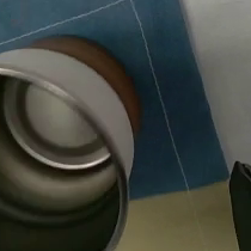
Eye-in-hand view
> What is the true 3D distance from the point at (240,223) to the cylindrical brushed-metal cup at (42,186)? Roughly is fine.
10 centimeters
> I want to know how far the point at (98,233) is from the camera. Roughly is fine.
16 centimeters
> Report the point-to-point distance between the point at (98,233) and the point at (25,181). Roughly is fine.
6 centimeters
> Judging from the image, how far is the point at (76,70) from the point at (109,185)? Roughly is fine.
6 centimeters
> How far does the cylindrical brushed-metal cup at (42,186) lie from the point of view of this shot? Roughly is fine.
21 centimeters
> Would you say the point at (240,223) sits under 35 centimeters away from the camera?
yep
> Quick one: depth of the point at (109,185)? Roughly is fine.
19 centimeters
